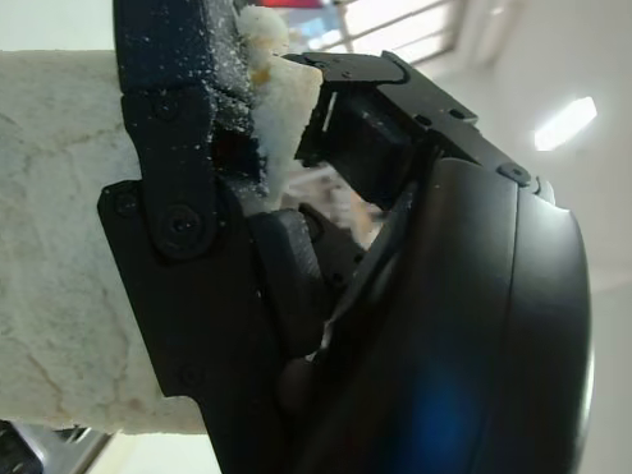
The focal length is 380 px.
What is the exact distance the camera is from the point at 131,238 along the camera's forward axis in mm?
73

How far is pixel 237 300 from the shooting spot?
0.241ft

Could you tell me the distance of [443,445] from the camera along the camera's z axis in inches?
2.16

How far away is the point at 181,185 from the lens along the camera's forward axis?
71mm

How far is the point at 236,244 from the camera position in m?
0.073

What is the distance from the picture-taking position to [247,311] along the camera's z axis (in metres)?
0.073

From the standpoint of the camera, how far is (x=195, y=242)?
0.072m

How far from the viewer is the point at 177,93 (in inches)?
2.77

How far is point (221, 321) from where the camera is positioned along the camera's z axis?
7.4 cm
